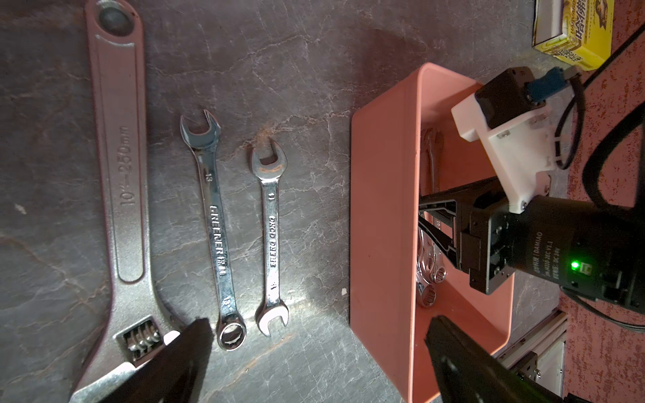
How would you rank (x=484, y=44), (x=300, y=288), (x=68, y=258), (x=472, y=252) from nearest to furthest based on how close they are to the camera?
(x=68, y=258)
(x=472, y=252)
(x=300, y=288)
(x=484, y=44)

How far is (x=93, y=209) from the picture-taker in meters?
0.137

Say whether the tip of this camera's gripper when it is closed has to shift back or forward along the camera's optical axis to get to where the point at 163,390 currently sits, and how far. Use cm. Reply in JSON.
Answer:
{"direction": "back", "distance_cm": 2.8}

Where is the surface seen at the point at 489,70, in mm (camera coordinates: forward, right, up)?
(339, 255, 182)

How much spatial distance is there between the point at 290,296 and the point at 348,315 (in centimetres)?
7.4

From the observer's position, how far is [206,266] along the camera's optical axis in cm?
16.9

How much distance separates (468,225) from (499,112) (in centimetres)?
8.1

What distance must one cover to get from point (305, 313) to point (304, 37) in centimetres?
23.1

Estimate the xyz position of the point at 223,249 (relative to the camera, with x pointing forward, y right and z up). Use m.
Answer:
(0.170, -0.073, -0.035)

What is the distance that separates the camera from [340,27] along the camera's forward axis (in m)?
0.211

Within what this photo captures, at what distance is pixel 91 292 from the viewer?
139 millimetres

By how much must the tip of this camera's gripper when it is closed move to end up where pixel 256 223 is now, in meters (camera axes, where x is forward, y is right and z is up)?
(0.090, -0.052, 0.032)

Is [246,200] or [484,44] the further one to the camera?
[484,44]

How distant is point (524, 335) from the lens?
48.0 centimetres

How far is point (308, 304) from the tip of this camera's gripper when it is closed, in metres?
0.126

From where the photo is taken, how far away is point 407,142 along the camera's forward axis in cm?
15.3

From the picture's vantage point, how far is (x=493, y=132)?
0.165 metres

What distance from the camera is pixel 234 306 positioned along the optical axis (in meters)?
0.178

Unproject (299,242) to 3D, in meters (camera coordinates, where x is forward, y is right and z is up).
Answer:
(0.205, -0.019, -0.037)

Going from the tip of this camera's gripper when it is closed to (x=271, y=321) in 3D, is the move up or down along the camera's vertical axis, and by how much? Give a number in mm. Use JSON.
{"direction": "down", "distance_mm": 49}

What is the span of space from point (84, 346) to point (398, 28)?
1.192ft

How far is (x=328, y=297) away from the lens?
0.735ft

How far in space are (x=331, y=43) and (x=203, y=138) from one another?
0.140m

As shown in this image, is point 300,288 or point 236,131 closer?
point 236,131

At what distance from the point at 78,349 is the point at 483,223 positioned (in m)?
0.280

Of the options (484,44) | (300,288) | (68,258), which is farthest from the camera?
(484,44)
